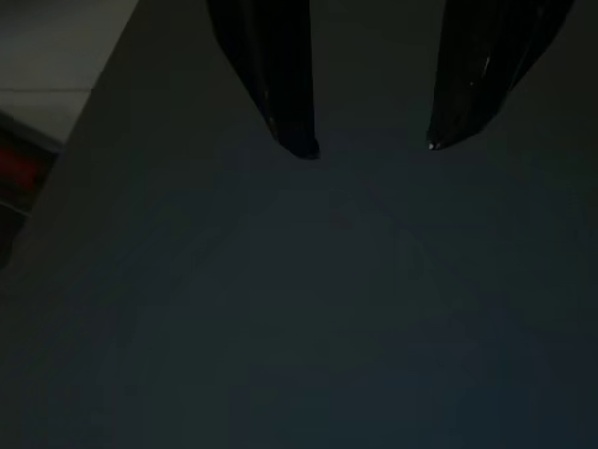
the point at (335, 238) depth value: 382 mm
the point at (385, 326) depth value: 334 mm
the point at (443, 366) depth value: 313 mm
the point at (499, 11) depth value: 70 mm
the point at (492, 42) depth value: 74 mm
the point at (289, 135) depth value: 97 mm
